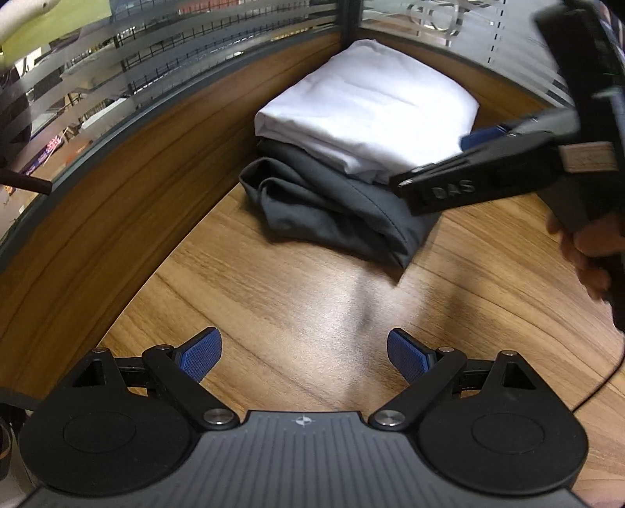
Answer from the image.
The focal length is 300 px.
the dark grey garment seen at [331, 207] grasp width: 8cm
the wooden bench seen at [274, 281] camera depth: 28cm
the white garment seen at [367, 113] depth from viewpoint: 29cm
